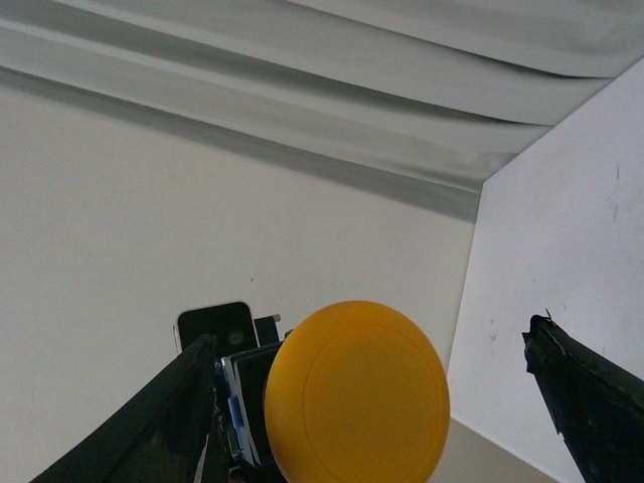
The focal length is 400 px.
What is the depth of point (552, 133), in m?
0.594
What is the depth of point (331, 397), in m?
0.075
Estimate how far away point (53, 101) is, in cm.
77.6
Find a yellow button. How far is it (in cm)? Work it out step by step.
Pixel: (356, 403)
Opposite edges: (266, 392), (447, 392)
Apparent size = 447 - 266 = 181 px
Real size ≈ 3.6 cm
Distance from the camera = focal length * real size / apparent size = 400 * 3.6 / 181 = 8.0 cm
